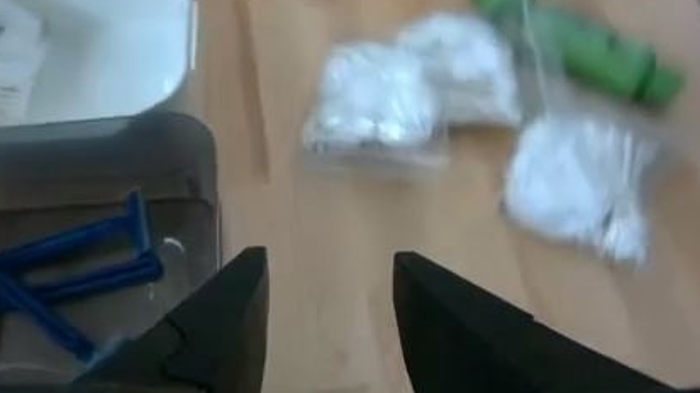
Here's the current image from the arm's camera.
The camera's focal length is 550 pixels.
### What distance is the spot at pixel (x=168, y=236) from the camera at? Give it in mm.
Approximately 320 mm

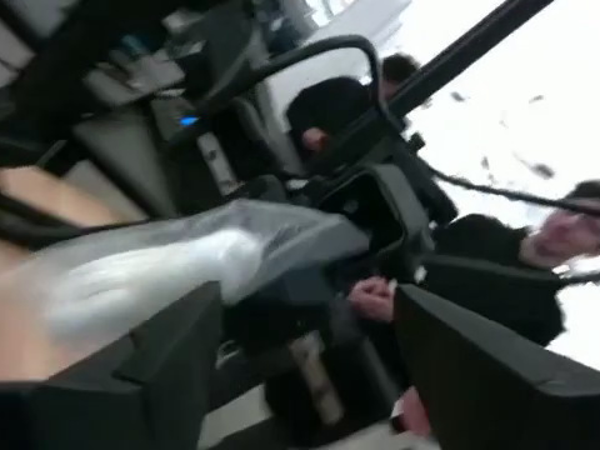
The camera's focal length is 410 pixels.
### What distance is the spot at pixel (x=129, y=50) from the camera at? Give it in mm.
Approximately 975 mm

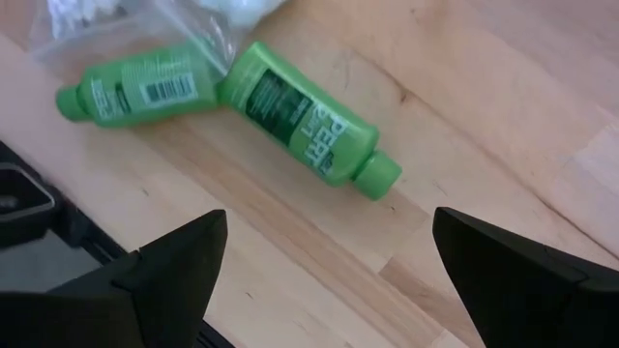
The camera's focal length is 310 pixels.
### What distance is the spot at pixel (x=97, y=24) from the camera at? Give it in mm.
Approximately 183 mm

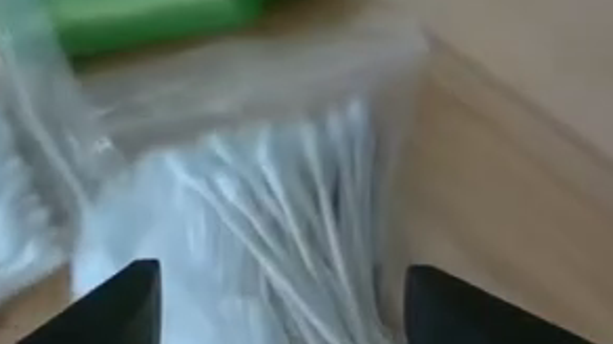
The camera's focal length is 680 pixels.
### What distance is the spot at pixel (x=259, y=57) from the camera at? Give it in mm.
Approximately 178 mm

